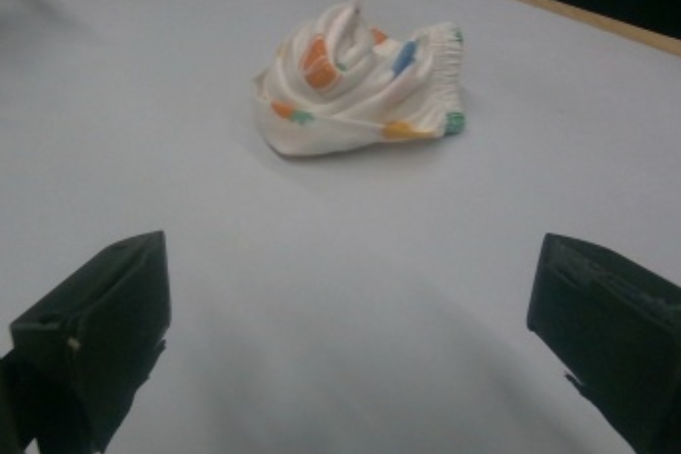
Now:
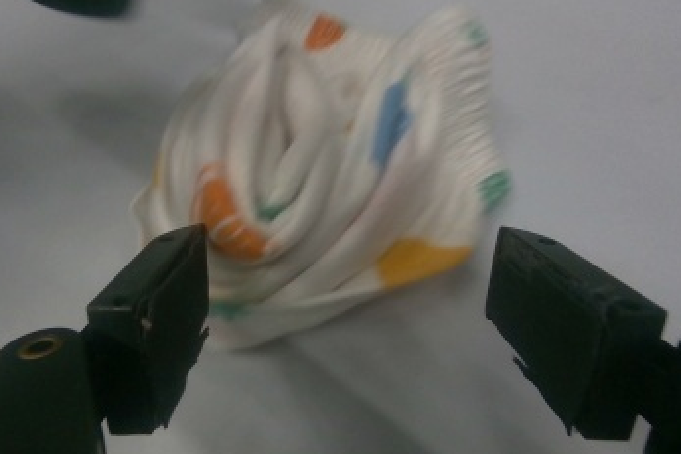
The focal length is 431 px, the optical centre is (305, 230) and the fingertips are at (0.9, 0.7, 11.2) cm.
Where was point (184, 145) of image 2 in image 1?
[304, 30]
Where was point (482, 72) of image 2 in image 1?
[459, 54]
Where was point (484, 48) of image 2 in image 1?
[462, 43]
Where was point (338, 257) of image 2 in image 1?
[366, 106]
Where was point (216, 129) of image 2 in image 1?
[323, 24]
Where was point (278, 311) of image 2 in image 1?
[328, 125]
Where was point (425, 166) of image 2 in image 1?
[418, 84]
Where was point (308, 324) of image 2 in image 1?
[341, 143]
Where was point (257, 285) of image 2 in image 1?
[321, 107]
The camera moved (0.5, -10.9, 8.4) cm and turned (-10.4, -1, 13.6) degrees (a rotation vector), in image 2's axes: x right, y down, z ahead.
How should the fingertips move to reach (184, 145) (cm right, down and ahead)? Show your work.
Same point in image 1: (304, 30)
Lens distortion: small
Corrected for the turn = (304, 30) rotated by (10.4, 1, -13.6) degrees = (250, -68)
Shift in y = -68 - 145 = -213 px
Pixels from centre = -68 - 230 = -298 px
Depth = (focal length * move down - pixels from centre * move ahead) / shift = (431 * (-10.9) - (-298) * 8.4) / (-213) = (-4697.9 - (-2503.2)) / (-213) = -2194.7 / (-213) = 10.3 cm
Right of the camera = (x - centre x) * depth / focal length = (184 - 305) * 10.3 / 431 = -2.9 cm
Down from the camera = (y - centre y) * depth / focal length = (145 - 230) * 10.3 / 431 = -2.0 cm
From the fingertips = (right, down, depth) - fingertips = (-2.9, -2.0, 10.3) - (0.9, 0.7, 11.2) = (-3.8, -2.7, -0.9) cm
Would closing now pinch that exact spot? no
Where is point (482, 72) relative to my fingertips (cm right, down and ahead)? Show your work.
Same point in image 1: (459, 54)
Lens distortion: small
Corrected for the turn = (459, 54) rotated by (10.4, 1, -13.6) degrees = (424, -84)
Shift in y = -84 - 72 = -156 px
Pixels from centre = -84 - 230 = -314 px
Depth = (focal length * move down - pixels from centre * move ahead) / shift = (431 * (-10.9) - (-314) * 8.4) / (-156) = (-4697.9 - (-2637.6)) / (-156) = -2060.3 / (-156) = 13.2 cm
Right of the camera = (x - centre x) * depth / focal length = (482 - 305) * 13.2 / 431 = 5.4 cm
Down from the camera = (y - centre y) * depth / focal length = (72 - 230) * 13.2 / 431 = -4.8 cm
From the fingertips = (right, down, depth) - fingertips = (5.4, -4.8, 13.2) - (0.9, 0.7, 11.2) = (4.5, -5.5, 2.0) cm
Would closing now pinch that exact spot? no
